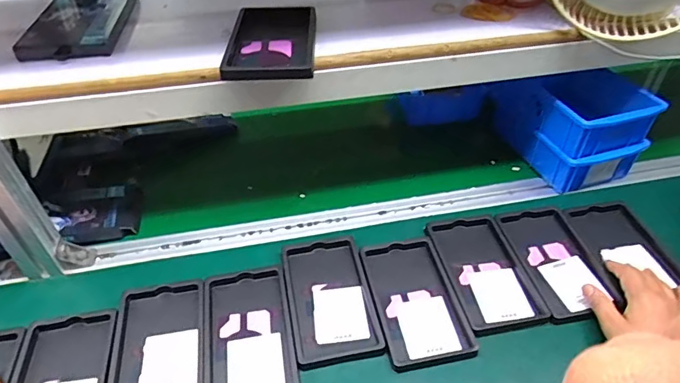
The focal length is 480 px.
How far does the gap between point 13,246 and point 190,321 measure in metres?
0.221

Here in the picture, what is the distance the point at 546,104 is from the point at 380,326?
39.4 cm

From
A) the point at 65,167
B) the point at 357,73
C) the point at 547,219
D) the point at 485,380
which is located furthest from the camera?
the point at 65,167

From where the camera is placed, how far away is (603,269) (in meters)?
0.576

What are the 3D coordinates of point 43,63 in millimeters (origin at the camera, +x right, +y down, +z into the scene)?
(-310, -134, 502)

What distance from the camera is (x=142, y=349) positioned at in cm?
51.1

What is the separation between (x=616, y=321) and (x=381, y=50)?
0.372 meters

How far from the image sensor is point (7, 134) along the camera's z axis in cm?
49.7

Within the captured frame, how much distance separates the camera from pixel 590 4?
54.2 cm

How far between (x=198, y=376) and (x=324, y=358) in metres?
0.128

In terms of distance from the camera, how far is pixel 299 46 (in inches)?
20.83

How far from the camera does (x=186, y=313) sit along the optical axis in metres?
0.540

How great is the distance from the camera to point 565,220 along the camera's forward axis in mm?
629

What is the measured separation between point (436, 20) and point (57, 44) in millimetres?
431

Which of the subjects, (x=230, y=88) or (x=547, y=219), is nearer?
(x=230, y=88)

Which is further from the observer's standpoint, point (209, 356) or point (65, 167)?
point (65, 167)

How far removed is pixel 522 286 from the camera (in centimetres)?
55.7

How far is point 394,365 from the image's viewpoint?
48.7 centimetres

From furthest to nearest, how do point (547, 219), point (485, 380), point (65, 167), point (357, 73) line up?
1. point (65, 167)
2. point (547, 219)
3. point (357, 73)
4. point (485, 380)

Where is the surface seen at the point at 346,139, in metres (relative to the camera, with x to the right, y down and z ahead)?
(0.011, -0.084, 0.780)

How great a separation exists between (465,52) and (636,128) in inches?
10.50

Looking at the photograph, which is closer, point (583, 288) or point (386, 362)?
point (386, 362)

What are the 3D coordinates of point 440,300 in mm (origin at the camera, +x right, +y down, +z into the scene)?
(115, 124, 545)
